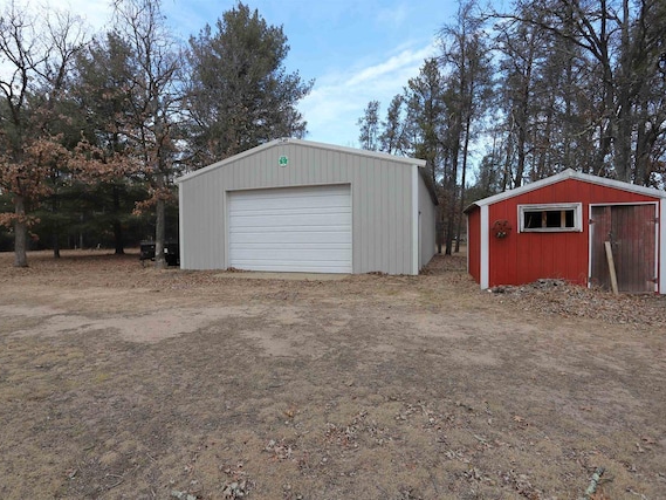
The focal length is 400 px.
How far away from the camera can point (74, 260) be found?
54.9 feet

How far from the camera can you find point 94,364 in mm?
3584

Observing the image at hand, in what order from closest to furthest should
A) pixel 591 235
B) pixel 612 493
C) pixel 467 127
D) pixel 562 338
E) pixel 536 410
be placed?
pixel 612 493
pixel 536 410
pixel 562 338
pixel 591 235
pixel 467 127

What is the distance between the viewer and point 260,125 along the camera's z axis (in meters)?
18.3

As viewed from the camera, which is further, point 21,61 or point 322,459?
point 21,61

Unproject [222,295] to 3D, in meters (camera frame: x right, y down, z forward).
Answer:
(-2.15, 0.89, 7.63)

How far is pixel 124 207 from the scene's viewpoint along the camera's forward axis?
18.1m

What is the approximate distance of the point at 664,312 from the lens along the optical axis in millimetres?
5959

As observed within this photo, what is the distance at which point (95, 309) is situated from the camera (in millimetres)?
6198

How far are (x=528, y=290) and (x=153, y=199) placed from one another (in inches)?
445

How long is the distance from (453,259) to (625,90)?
8383mm

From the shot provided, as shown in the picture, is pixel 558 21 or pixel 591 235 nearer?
pixel 591 235

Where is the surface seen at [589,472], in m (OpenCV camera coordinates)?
(1.30, 1.13, 2.05)

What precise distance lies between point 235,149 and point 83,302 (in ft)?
35.9

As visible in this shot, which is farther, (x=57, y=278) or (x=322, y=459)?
(x=57, y=278)

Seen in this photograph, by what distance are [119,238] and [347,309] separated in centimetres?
1773

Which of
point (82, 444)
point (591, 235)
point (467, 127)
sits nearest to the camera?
point (82, 444)

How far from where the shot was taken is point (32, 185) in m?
13.3

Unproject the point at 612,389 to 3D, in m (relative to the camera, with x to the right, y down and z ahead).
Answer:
(2.15, 1.07, 3.10)

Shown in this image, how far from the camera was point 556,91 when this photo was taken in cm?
1377

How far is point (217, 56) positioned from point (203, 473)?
18.7 meters

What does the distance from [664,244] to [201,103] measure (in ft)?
48.2

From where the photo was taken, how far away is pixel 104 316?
5672 millimetres
